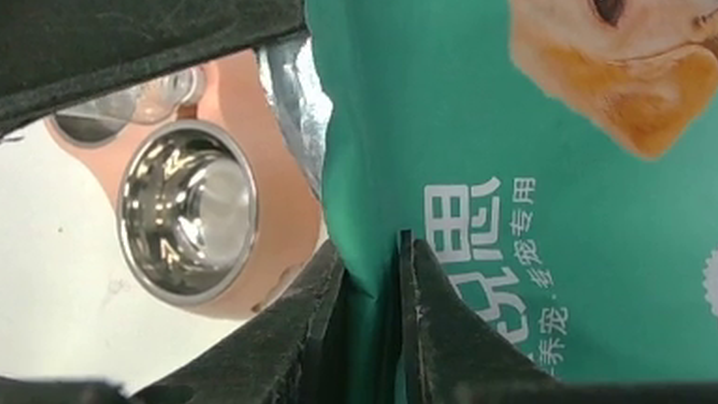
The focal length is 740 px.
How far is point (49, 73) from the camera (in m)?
0.123
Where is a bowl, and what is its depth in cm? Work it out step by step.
Pixel: (189, 208)
Edges: (187, 120), (187, 307)
Span in the image = 307 - 120 = 187 px
True span ~ 13.5 cm
Depth = focal length * true span / span in the image = 740 * 13.5 / 187 = 53.4 cm
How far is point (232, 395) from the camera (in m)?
0.072
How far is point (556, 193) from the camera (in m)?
0.178
